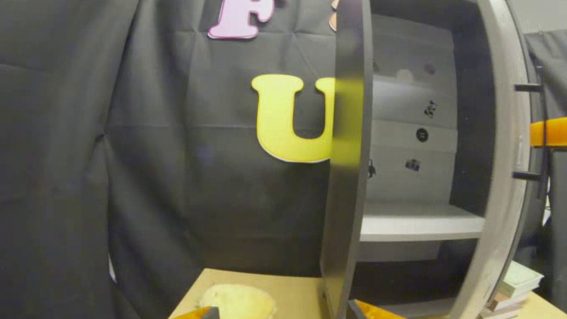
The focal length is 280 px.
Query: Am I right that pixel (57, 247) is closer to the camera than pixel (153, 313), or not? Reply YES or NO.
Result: YES
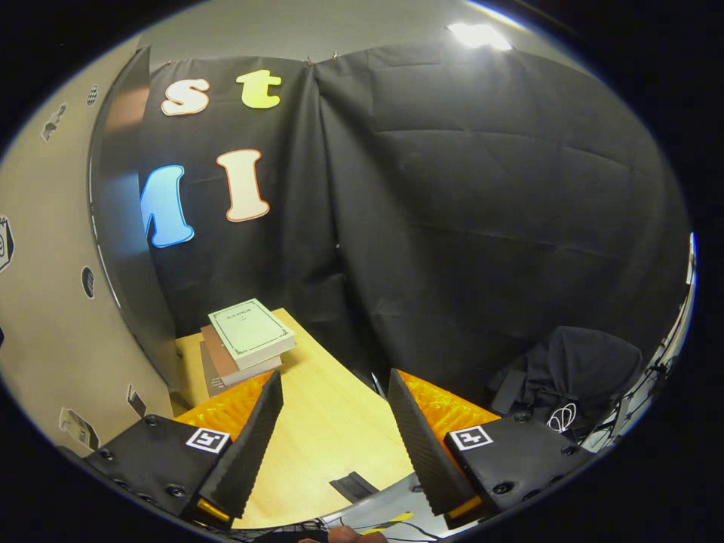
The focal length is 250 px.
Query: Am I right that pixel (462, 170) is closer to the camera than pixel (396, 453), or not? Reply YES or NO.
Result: NO
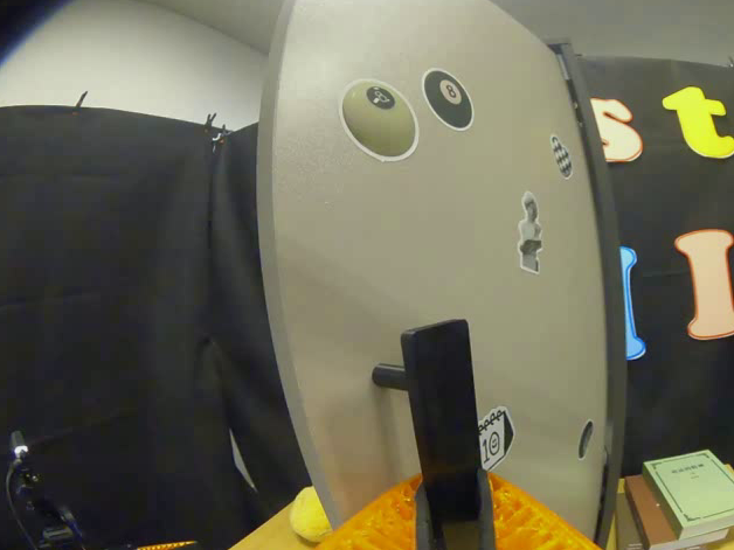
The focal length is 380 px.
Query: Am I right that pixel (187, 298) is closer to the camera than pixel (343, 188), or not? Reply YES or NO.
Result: NO
